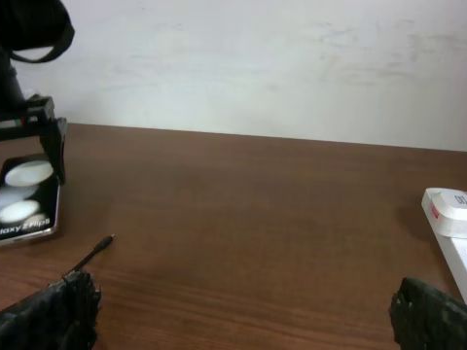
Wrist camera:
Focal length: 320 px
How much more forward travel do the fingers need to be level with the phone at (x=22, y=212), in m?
about 0.225 m
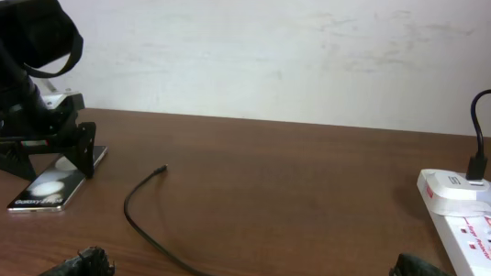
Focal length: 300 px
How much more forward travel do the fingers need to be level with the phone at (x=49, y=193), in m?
about 0.274 m
